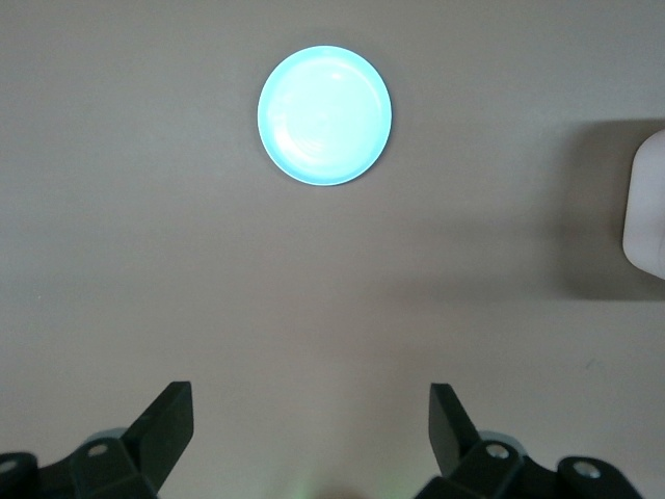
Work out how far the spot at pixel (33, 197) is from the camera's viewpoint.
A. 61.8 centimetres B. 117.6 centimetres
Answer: A.
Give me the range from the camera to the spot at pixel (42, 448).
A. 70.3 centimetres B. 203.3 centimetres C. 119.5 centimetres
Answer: A.
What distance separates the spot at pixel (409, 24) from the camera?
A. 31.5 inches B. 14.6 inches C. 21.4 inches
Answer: C.
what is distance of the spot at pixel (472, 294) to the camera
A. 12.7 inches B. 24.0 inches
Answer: B.
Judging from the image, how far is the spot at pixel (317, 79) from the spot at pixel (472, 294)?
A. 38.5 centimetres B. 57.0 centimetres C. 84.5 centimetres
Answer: A.
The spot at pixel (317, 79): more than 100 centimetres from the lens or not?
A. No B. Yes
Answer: A.
